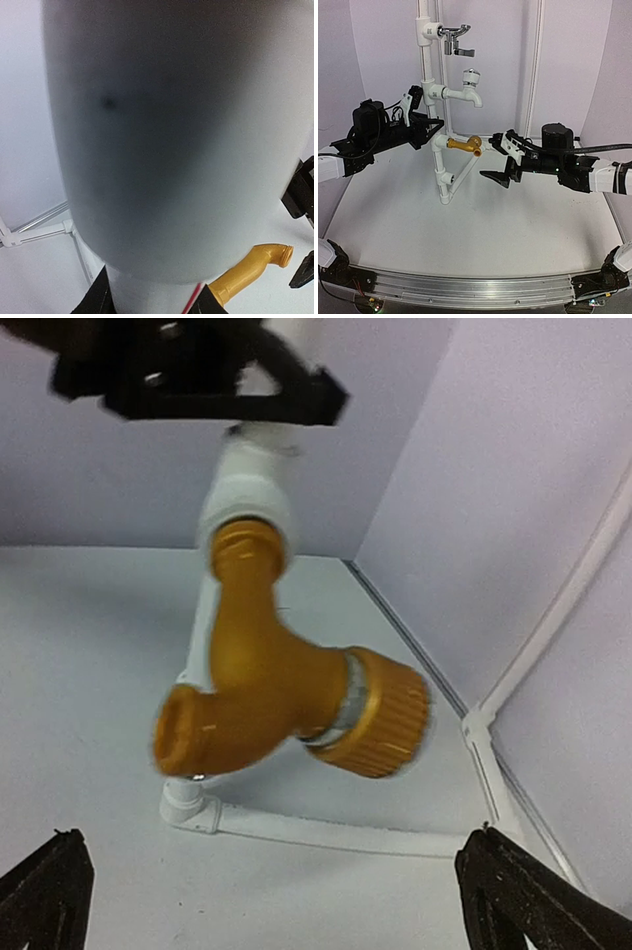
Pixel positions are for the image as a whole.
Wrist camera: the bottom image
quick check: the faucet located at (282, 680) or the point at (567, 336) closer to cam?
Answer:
The faucet located at (282, 680).
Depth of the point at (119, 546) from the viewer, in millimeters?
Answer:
Approximately 668 millimeters.
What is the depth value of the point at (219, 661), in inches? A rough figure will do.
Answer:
Approximately 5 inches.
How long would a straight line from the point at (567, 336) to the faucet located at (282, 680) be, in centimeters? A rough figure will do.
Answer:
Approximately 66 centimeters.
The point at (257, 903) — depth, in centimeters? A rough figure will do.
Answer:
Approximately 33 centimeters.
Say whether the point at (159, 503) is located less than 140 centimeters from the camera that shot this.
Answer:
Yes.
